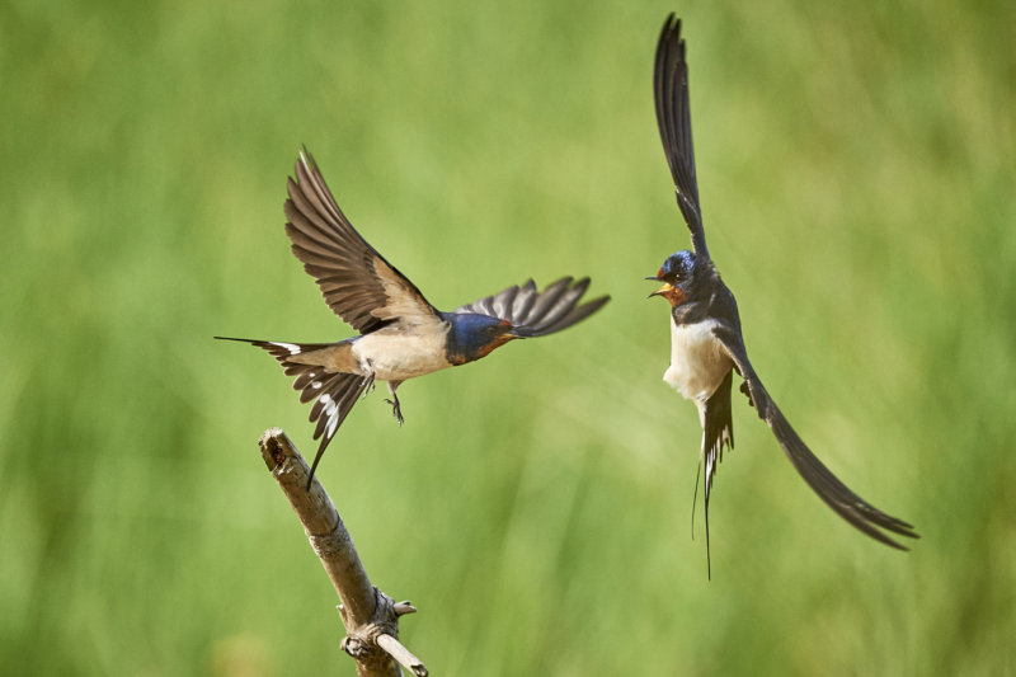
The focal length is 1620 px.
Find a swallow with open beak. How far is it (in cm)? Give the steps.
Position in the image: (719, 323)
Edge pixels: (666, 22), (887, 544)
Apparent size = sqrt((887 - 666)^2 + (544 - 22)^2) = 567 px
True size: about 26.4 cm
Distance from the camera = focal length * true size / apparent size = 1620 * 26.4 / 567 = 75.4 cm
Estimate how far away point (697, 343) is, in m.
0.74
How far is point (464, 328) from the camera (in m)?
0.77
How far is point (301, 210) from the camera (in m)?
0.74
